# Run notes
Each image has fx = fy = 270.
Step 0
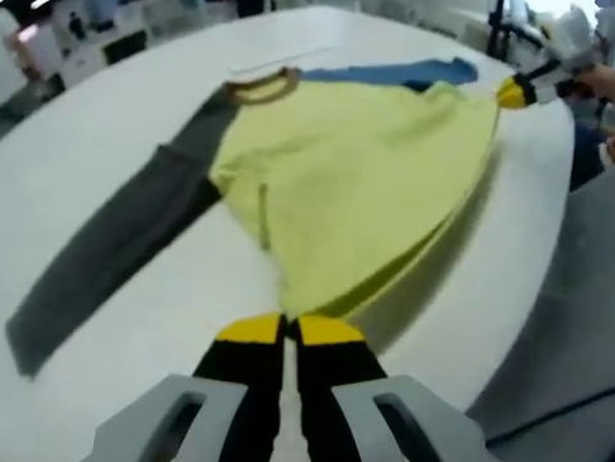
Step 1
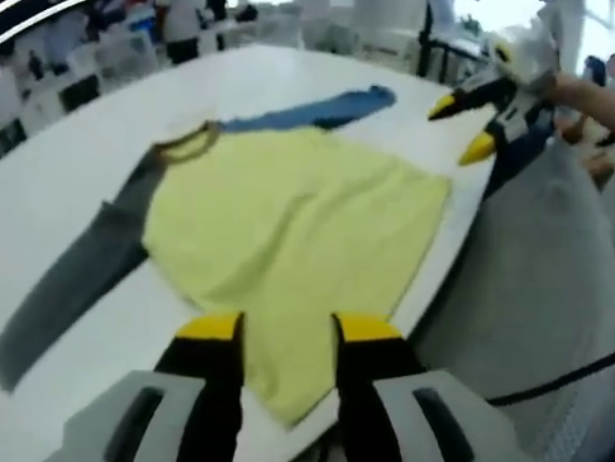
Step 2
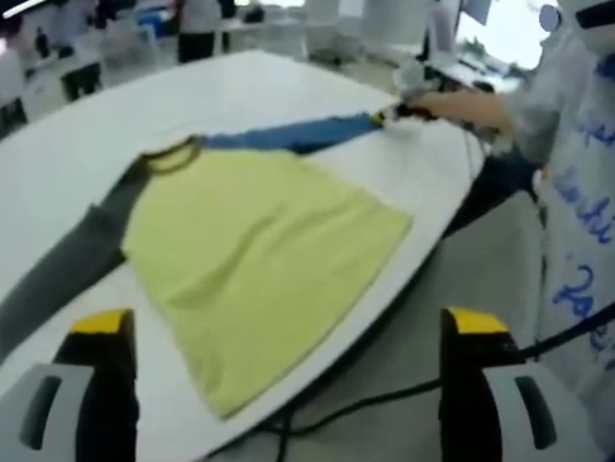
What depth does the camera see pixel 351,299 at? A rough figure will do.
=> around 12 inches
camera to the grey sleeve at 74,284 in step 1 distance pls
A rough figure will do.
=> around 9 inches
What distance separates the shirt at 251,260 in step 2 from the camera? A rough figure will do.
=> around 13 inches
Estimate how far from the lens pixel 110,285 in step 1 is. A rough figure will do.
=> around 10 inches
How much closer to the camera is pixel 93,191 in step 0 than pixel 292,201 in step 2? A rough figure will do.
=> 6 inches
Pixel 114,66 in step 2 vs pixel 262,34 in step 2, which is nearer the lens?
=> pixel 114,66 in step 2
